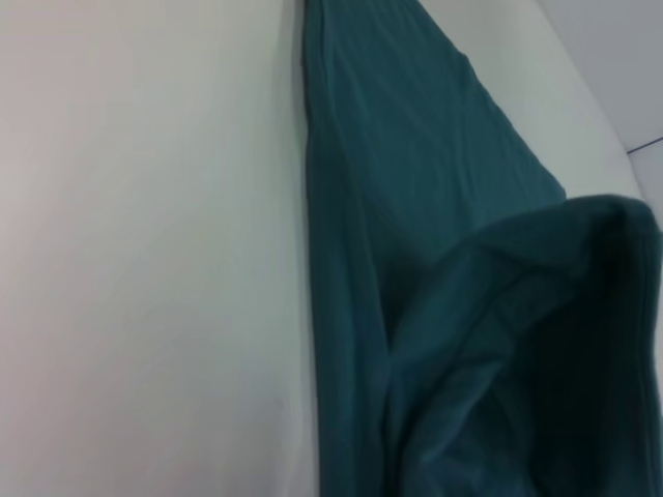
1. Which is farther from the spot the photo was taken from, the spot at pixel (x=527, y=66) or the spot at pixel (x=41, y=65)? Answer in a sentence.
Given the spot at pixel (x=527, y=66) and the spot at pixel (x=41, y=65), the farther one from the lens is the spot at pixel (x=527, y=66).
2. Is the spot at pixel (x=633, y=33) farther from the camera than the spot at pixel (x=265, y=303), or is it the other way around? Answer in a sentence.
Of the spot at pixel (x=633, y=33) and the spot at pixel (x=265, y=303), the one farther from the camera is the spot at pixel (x=633, y=33).
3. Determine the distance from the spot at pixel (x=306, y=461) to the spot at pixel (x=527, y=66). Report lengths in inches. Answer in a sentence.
The spot at pixel (x=527, y=66) lies at a distance from the spot at pixel (x=306, y=461) of about 25.0 inches.
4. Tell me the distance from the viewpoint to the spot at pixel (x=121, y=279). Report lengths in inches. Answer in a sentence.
Relative to the camera, the spot at pixel (x=121, y=279) sits at a depth of 6.8 inches.
